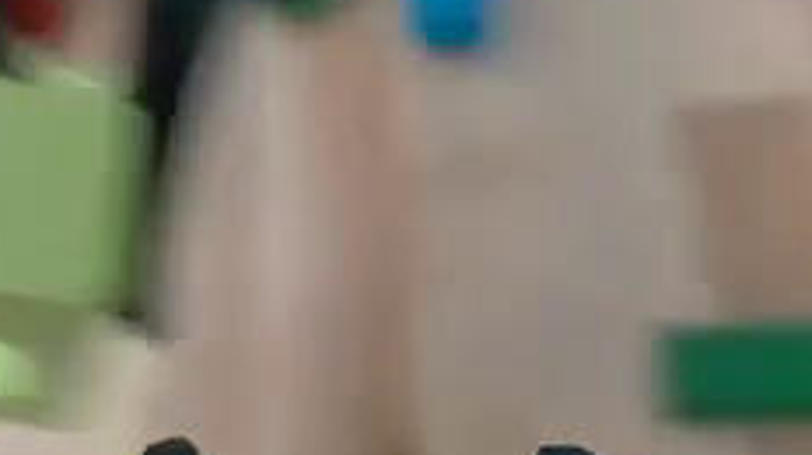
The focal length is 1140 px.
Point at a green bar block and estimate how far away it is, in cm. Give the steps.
Pixel: (775, 369)
Edge pixels: (808, 319), (811, 417)
Span in pixels = sqrt((811 - 808)**2 + (417 - 319)**2) = 98 px
True span ~ 2.7 cm
Distance = focal length * true span / span in pixels = 1140 * 2.7 / 98 = 31.4 cm
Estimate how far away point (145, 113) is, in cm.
16.6
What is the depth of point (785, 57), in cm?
36.4
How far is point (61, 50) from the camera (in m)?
0.431
